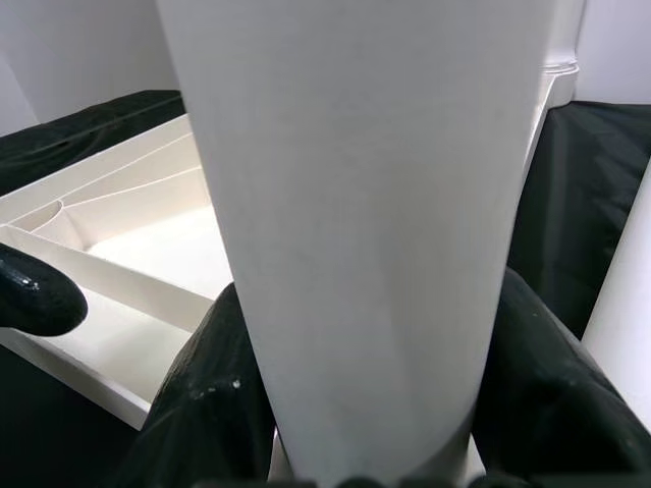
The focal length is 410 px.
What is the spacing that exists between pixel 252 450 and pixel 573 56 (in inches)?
20.08

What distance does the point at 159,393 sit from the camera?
62 millimetres

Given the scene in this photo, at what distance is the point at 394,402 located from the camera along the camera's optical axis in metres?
0.06

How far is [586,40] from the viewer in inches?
16.36

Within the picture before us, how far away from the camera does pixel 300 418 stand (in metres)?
0.06

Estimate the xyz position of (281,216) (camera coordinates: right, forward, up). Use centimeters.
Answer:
(-0.6, 5.3, 0.4)

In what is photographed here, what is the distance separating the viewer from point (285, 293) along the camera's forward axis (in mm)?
55

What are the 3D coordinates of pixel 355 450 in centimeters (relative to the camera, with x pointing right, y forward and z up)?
(0.4, 6.2, -3.1)

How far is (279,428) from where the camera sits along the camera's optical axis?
6.7cm

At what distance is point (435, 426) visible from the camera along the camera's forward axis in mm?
61

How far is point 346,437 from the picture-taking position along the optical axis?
2.42 inches

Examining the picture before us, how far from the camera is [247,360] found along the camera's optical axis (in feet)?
0.20

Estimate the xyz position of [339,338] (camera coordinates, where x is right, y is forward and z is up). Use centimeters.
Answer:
(0.2, 5.5, -1.3)

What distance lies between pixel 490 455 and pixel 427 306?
1.11 inches

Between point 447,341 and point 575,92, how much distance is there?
486mm
